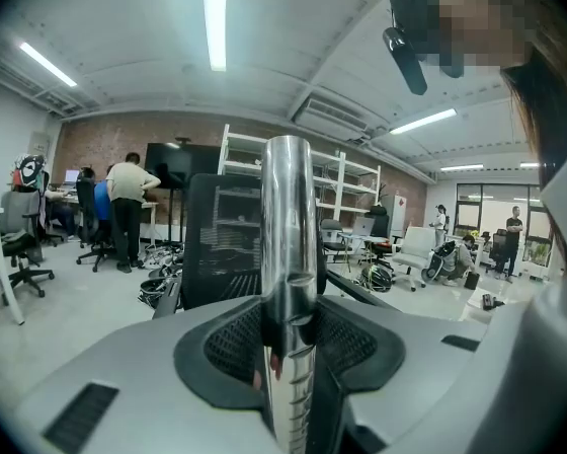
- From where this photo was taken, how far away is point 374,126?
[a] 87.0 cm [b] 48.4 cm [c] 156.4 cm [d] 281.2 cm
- d
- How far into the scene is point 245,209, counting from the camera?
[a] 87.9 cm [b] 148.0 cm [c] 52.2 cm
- c
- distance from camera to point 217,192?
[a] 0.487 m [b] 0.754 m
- a
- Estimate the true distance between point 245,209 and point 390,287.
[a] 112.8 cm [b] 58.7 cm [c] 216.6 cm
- c
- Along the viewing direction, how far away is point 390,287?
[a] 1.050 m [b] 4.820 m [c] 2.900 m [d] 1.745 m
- d
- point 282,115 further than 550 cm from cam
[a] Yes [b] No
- b
